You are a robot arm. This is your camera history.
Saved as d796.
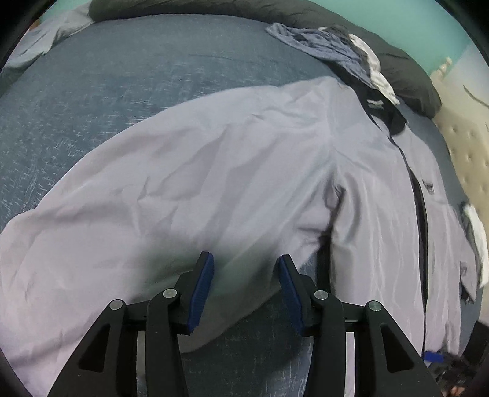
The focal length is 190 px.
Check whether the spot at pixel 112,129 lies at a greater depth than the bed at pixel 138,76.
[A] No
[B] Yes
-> [A] No
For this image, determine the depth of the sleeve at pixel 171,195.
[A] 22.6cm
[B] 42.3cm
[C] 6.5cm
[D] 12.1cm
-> [D] 12.1cm
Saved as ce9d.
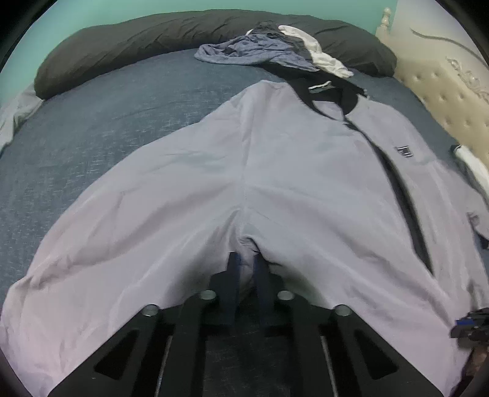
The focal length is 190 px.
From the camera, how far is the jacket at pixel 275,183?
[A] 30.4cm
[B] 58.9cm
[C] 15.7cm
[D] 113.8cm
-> [C] 15.7cm
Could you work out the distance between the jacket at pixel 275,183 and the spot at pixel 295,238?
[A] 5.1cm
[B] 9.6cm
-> [A] 5.1cm
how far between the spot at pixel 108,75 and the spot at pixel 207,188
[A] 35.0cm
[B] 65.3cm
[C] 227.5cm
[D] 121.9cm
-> [B] 65.3cm
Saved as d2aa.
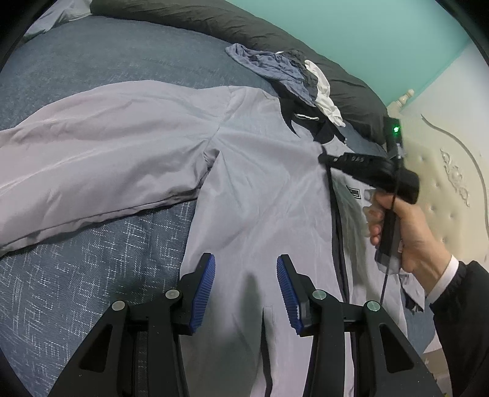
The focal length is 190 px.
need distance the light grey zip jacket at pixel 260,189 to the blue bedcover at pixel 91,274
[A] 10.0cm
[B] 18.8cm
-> [B] 18.8cm
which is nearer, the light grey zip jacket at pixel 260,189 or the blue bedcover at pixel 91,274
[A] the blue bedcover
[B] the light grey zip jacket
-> [A] the blue bedcover
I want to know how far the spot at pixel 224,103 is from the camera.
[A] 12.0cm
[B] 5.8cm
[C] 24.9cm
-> [C] 24.9cm
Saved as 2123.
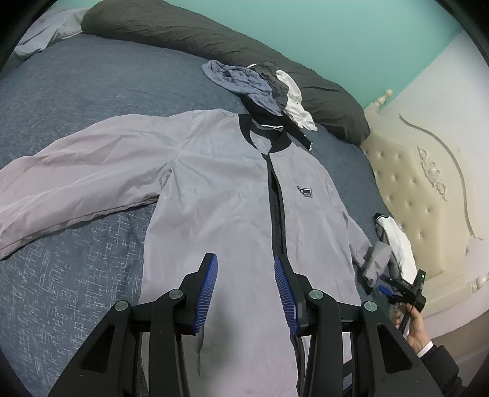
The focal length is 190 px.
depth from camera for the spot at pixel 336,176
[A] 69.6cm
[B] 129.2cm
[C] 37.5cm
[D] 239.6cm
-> [A] 69.6cm
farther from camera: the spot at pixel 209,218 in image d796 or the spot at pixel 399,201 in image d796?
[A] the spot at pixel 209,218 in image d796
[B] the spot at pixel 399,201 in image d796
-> [B] the spot at pixel 399,201 in image d796
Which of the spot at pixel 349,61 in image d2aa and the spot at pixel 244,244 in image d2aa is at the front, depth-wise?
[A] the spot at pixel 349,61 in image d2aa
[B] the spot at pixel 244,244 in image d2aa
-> [B] the spot at pixel 244,244 in image d2aa
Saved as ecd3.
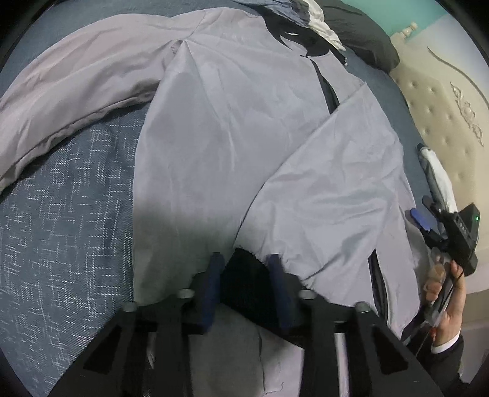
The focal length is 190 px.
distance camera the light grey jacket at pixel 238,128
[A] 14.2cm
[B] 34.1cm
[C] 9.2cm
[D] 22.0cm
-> [A] 14.2cm
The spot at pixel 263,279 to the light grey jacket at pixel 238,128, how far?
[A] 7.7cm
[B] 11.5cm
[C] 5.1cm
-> [B] 11.5cm
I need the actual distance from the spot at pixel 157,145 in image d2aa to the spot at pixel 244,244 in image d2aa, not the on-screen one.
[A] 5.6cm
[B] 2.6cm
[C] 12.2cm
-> [C] 12.2cm
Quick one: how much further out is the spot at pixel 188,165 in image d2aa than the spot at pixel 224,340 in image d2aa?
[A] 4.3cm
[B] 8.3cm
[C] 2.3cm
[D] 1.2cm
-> [A] 4.3cm
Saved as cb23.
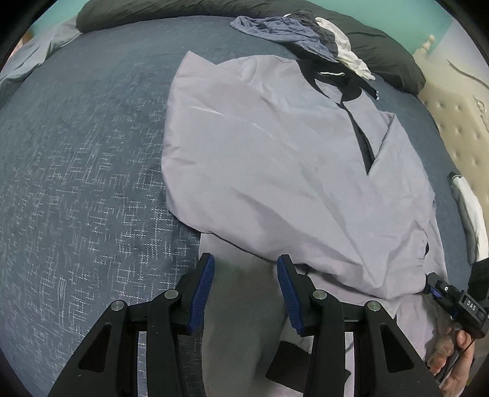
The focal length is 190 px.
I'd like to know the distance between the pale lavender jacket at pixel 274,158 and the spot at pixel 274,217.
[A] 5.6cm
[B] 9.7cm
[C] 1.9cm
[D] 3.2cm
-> [A] 5.6cm
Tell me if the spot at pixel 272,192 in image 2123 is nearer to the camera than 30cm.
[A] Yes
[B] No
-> [B] No
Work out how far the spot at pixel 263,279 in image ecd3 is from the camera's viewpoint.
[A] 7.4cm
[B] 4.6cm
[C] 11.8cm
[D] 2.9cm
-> [C] 11.8cm
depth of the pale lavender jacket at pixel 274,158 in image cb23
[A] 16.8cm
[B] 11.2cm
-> [A] 16.8cm
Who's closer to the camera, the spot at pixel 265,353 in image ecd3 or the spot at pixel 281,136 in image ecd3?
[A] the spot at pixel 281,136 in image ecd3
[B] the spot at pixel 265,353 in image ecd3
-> [B] the spot at pixel 265,353 in image ecd3
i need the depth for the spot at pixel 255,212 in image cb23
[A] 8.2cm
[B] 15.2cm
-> [B] 15.2cm
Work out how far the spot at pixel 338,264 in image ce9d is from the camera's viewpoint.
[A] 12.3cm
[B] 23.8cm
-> [A] 12.3cm
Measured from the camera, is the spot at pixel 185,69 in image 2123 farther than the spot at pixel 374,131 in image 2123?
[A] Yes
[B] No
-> [B] No
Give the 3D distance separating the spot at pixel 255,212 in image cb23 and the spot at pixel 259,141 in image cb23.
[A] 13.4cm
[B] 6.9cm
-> [B] 6.9cm
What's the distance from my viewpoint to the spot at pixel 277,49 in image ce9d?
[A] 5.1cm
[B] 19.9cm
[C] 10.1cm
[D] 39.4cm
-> [D] 39.4cm
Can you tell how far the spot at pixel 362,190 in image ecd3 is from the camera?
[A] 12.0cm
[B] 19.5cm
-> [B] 19.5cm
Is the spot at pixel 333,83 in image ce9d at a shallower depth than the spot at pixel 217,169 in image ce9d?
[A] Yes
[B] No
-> [B] No
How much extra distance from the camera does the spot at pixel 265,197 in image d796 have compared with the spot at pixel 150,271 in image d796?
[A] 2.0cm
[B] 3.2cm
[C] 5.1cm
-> [B] 3.2cm
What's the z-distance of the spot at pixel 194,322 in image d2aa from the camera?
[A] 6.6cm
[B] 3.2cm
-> [A] 6.6cm
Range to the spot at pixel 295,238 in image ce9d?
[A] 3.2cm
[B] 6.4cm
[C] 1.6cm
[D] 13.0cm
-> [D] 13.0cm
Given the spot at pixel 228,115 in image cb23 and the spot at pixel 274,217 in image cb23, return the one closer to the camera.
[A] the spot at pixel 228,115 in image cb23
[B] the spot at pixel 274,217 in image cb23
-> [B] the spot at pixel 274,217 in image cb23
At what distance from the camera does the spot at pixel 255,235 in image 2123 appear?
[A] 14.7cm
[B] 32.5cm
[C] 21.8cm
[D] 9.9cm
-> [B] 32.5cm
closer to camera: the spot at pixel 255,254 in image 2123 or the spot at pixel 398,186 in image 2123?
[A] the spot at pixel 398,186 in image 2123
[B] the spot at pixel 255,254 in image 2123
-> [B] the spot at pixel 255,254 in image 2123
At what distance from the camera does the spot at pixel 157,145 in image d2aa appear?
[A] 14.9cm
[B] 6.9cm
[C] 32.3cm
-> [A] 14.9cm
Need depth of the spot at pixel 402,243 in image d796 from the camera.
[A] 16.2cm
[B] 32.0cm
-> [A] 16.2cm
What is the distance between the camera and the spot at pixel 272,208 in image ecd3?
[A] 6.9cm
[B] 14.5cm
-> [B] 14.5cm
